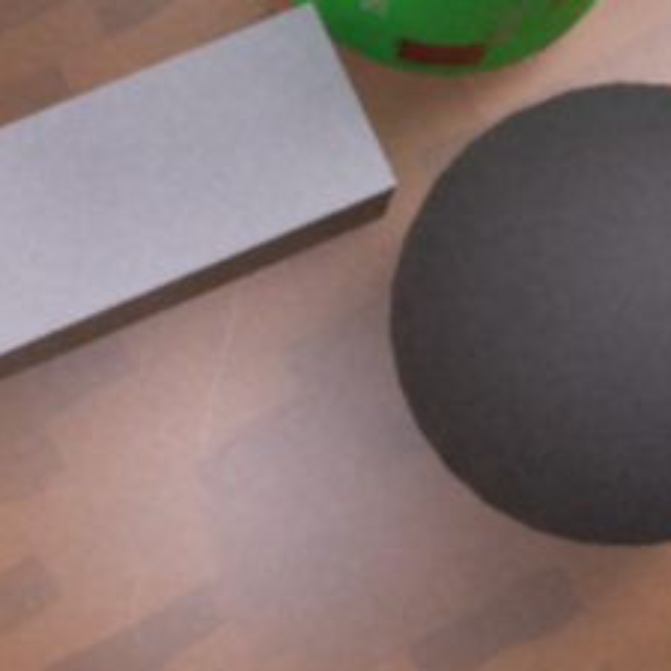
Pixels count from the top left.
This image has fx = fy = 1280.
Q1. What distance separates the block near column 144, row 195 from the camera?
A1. approx. 20.2 cm

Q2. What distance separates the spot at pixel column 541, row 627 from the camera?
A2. approx. 21.3 cm

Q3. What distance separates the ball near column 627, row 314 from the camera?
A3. approx. 15.6 cm

